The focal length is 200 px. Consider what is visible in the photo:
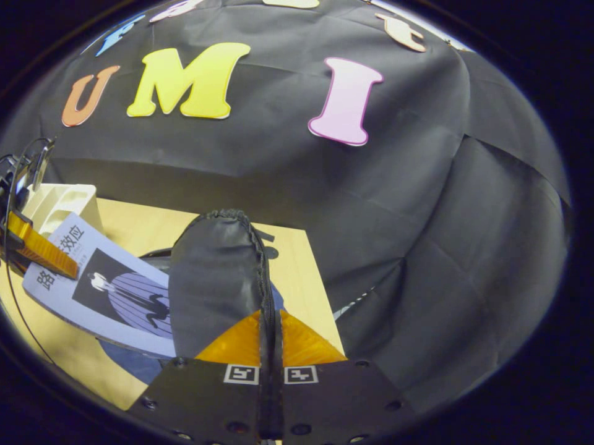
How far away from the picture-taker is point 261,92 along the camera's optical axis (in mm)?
437

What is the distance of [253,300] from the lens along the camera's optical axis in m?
0.14

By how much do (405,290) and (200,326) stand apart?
0.80 metres

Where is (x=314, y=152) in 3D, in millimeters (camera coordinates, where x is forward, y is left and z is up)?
(549, -55, 224)

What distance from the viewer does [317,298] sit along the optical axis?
1.634 feet

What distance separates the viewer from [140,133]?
1.464 ft

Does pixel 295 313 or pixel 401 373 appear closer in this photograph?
pixel 295 313

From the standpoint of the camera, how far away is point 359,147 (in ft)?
1.78

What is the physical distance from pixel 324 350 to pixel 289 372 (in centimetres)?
3.2

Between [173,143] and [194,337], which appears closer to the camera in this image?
[194,337]

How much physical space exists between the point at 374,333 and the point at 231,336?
3.044 feet

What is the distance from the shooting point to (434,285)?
1.914 feet

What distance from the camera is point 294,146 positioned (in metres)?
0.53

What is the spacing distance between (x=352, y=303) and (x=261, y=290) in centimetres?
96.7

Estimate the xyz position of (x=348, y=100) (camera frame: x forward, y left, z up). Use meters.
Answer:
(0.449, -0.152, 0.376)

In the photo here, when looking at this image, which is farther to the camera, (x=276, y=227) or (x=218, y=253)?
(x=276, y=227)

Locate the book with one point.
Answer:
[118,290]

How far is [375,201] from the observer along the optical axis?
650mm
